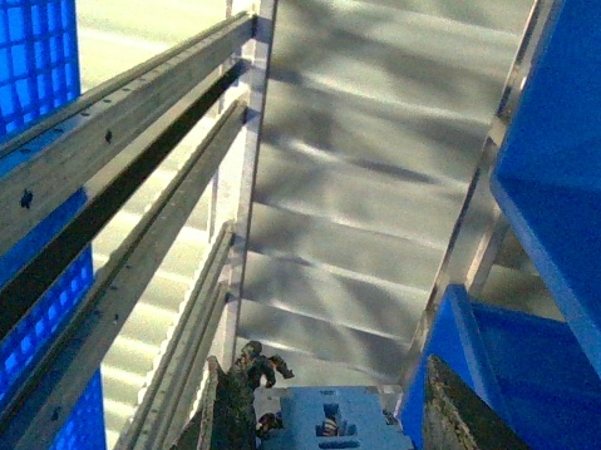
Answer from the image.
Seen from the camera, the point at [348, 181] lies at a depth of 105.5 centimeters.
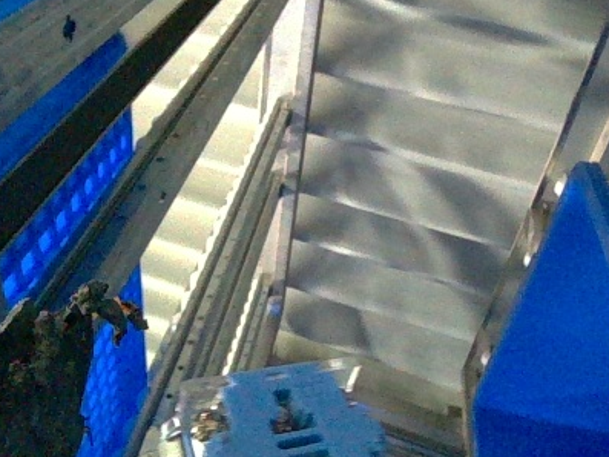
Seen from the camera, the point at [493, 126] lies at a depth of 103.9 centimeters.
